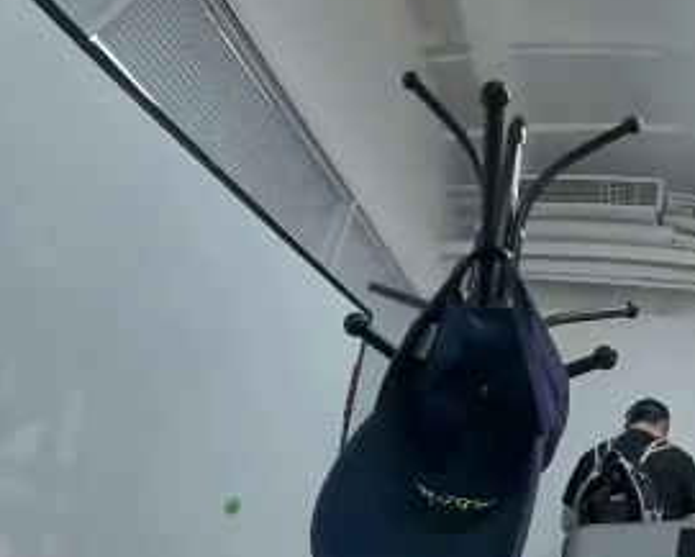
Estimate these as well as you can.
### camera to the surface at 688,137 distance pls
69.7 in

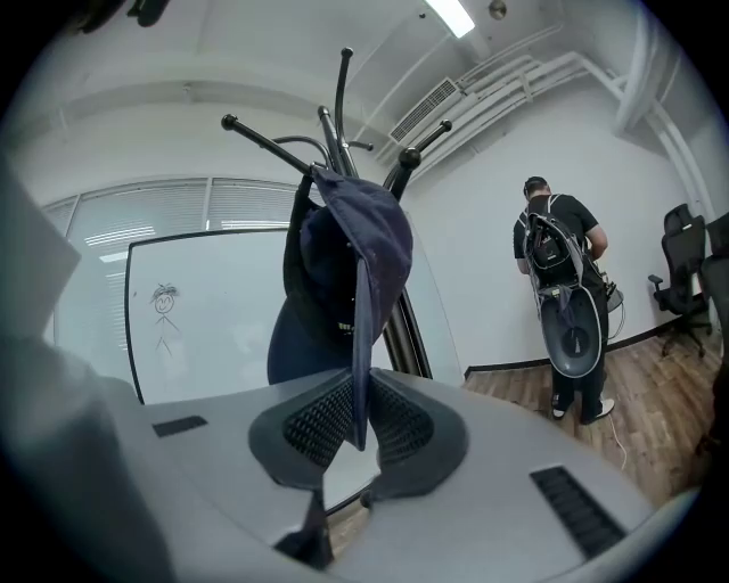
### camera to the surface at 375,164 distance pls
82.9 in

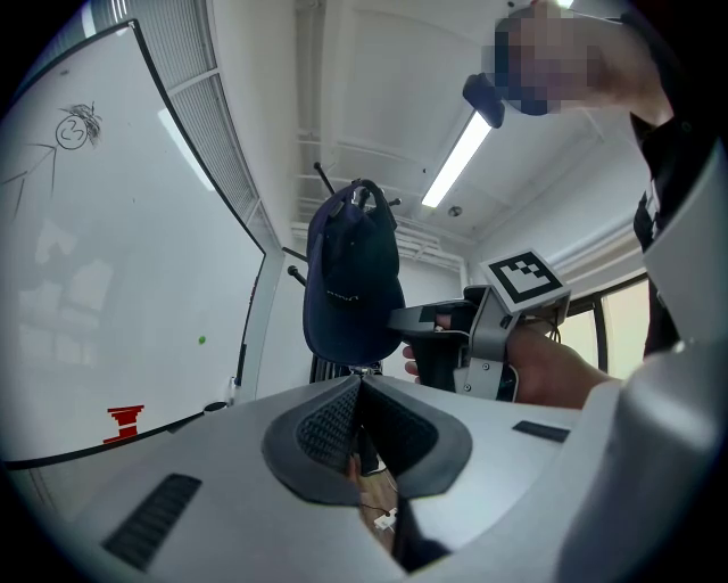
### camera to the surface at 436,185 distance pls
59.8 in

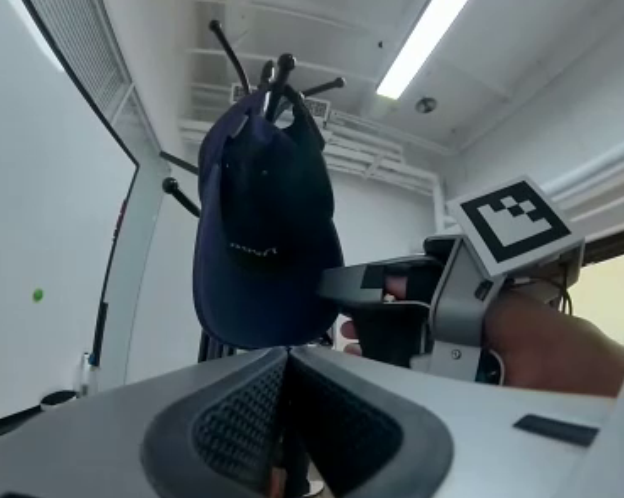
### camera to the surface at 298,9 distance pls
61.1 in

